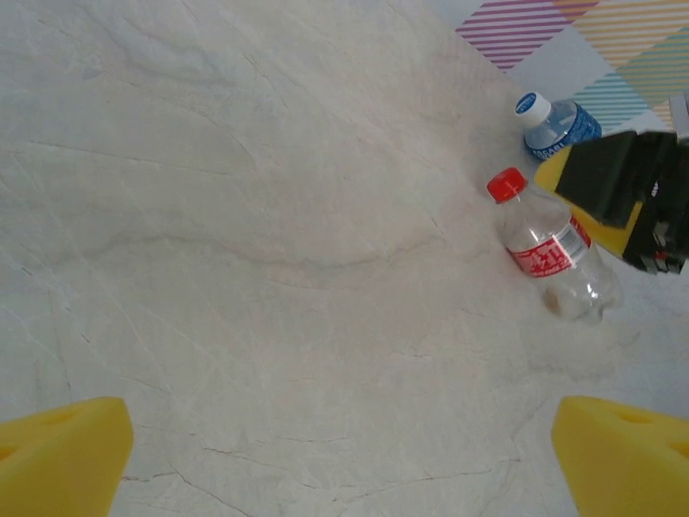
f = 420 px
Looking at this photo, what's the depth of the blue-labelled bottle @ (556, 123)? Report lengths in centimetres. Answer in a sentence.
The blue-labelled bottle @ (556, 123) has a depth from the camera of 44.0 cm.
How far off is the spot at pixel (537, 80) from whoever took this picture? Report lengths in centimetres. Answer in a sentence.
Relative to the camera, the spot at pixel (537, 80) sits at a depth of 51.7 cm.
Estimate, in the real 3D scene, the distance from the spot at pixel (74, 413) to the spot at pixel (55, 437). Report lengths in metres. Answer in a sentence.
The Euclidean distance from the spot at pixel (74, 413) to the spot at pixel (55, 437) measures 0.010 m.
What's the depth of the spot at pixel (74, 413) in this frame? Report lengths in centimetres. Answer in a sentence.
Relative to the camera, the spot at pixel (74, 413) sits at a depth of 8.1 cm.
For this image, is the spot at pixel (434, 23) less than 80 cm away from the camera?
Yes
